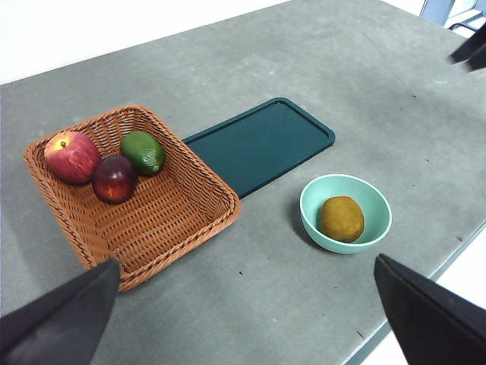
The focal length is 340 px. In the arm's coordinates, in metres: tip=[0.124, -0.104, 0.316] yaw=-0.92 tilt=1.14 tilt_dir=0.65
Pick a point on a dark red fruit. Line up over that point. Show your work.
Dark red fruit: at (115, 178)
Where the gripper would land: below the picture
Error right in the picture ~ -0.180 m
Error up in the picture ~ 0.269 m
Picture right, in the arm's axes = (cos(yaw), sin(yaw)) = (cos(-0.92), sin(-0.92)) = (0.606, -0.796)
Picture up, in the arm's axes = (-sin(yaw), cos(yaw)) = (0.796, 0.606)
Move = error right * picture right + error up * picture up = -0.180 * (0.606, -0.796) + 0.269 * (0.796, 0.606) = (0.105, 0.306) m
New position = tip + move = (0.124, -0.104) + (0.105, 0.306) = (0.229, 0.202) m
Distance to move = sqrt(0.105**2 + 0.306**2) = 0.324 m
Already lined up (within 0.02 m)? 0.324 >= 0.02, so no
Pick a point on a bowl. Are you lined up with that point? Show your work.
Bowl: at (310, 198)
Where the gripper would land: below the picture
Error right in the picture ~ 0.091 m
Error up in the picture ~ 0.266 m
Picture right, in the arm's axes = (cos(yaw), sin(yaw)) = (cos(-0.92), sin(-0.92)) = (0.606, -0.796)
Picture up, in the arm's axes = (-sin(yaw), cos(yaw)) = (0.796, 0.606)
Move = error right * picture right + error up * picture up = 0.091 * (0.606, -0.796) + 0.266 * (0.796, 0.606) = (0.267, 0.089) m
New position = tip + move = (0.124, -0.104) + (0.267, 0.089) = (0.391, -0.015) m
Distance to move = sqrt(0.267**2 + 0.089**2) = 0.281 m
Lined up (within 0.02 m)? 0.281 >= 0.02, so no
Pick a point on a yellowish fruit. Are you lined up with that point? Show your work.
Yellowish fruit: at (341, 217)
Where the gripper would land: below the picture
Error right in the picture ~ 0.124 m
Error up in the picture ~ 0.224 m
Picture right, in the arm's axes = (cos(yaw), sin(yaw)) = (cos(-0.92), sin(-0.92)) = (0.606, -0.796)
Picture up, in the arm's axes = (-sin(yaw), cos(yaw)) = (0.796, 0.606)
Move = error right * picture right + error up * picture up = 0.124 * (0.606, -0.796) + 0.224 * (0.796, 0.606) = (0.253, 0.037) m
New position = tip + move = (0.124, -0.104) + (0.253, 0.037) = (0.377, -0.067) m
Distance to move = sqrt(0.253**2 + 0.037**2) = 0.256 m
Lined up (within 0.02 m)? 0.256 >= 0.02, so no
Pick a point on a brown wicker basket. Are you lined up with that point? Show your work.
Brown wicker basket: at (175, 205)
Where the gripper would land: below the picture
Error right in the picture ~ -0.107 m
Error up in the picture ~ 0.267 m
Picture right, in the arm's axes = (cos(yaw), sin(yaw)) = (cos(-0.92), sin(-0.92)) = (0.606, -0.796)
Picture up, in the arm's axes = (-sin(yaw), cos(yaw)) = (0.796, 0.606)
Move = error right * picture right + error up * picture up = -0.107 * (0.606, -0.796) + 0.267 * (0.796, 0.606) = (0.148, 0.247) m
New position = tip + move = (0.124, -0.104) + (0.148, 0.247) = (0.272, 0.143) m
Distance to move = sqrt(0.148**2 + 0.247**2) = 0.288 m
Lined up (within 0.02 m)? 0.288 >= 0.02, so no
